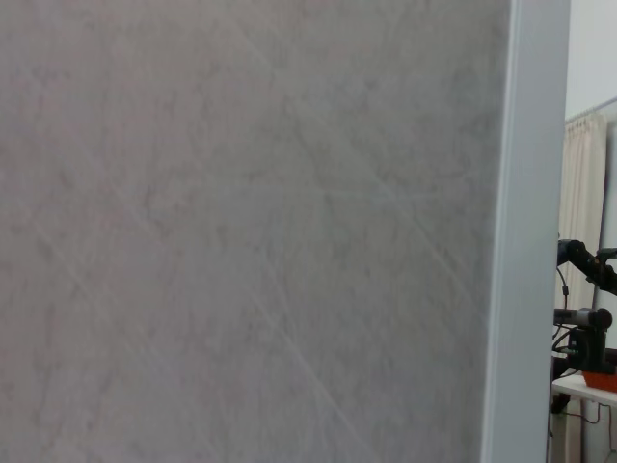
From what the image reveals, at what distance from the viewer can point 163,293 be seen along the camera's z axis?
47.3 centimetres

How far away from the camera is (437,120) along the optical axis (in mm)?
523

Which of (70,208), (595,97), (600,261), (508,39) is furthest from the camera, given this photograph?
(595,97)

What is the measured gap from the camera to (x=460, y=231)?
52.0cm

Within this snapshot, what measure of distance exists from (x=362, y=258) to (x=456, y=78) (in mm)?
184

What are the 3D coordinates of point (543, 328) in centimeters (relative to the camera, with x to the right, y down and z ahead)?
(20.4, 8.6, 52.7)

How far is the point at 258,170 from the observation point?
0.491m

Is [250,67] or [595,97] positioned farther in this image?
[595,97]

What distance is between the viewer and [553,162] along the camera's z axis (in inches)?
21.35

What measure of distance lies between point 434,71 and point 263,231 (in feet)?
0.691

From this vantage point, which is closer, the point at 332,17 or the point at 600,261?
the point at 332,17

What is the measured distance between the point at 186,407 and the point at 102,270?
128 mm

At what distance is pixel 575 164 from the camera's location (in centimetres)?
251.9

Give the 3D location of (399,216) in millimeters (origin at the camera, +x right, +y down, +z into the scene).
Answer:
(74, -14, 510)

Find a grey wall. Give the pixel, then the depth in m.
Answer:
[252, 232], 0.487 m

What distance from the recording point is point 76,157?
470 mm

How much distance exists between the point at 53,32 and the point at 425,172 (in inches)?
12.97

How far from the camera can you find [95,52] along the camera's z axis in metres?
0.477
